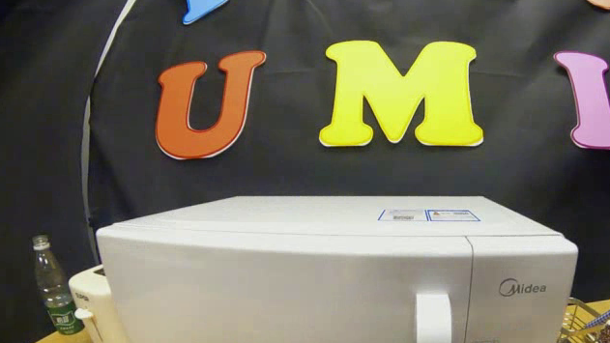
closer one (point (x=572, y=217), point (x=479, y=331)): point (x=479, y=331)
point (x=248, y=283) camera depth (millimeters): 187
depth order point (x=486, y=76) vs point (x=349, y=246) - farther: point (x=486, y=76)
distance from point (x=349, y=246) to point (x=479, y=331) (millimeters): 102
lens-to-point (x=558, y=92) distance (millimeters): 520
point (x=217, y=151) distance from lens (millimeters): 706
direct distance point (x=572, y=217)–point (x=486, y=76) (millimeters): 420
